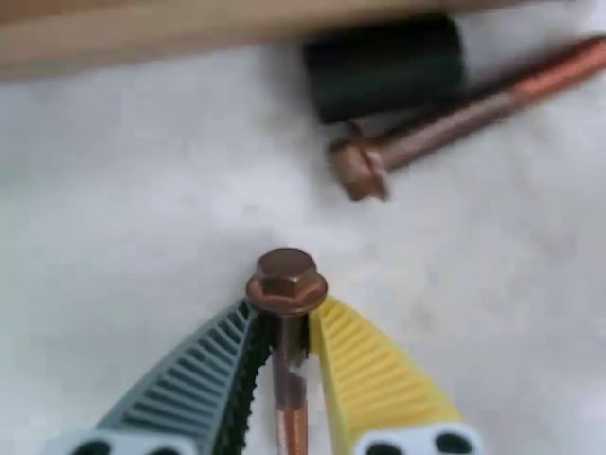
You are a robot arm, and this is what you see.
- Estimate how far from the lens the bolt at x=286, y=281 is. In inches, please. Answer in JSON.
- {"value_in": 4.5}
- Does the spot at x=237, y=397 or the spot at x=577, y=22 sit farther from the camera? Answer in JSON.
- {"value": "spot at x=577, y=22"}
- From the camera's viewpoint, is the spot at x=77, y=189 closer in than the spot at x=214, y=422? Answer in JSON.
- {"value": false}
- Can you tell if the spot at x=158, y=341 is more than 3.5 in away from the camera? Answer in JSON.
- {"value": true}
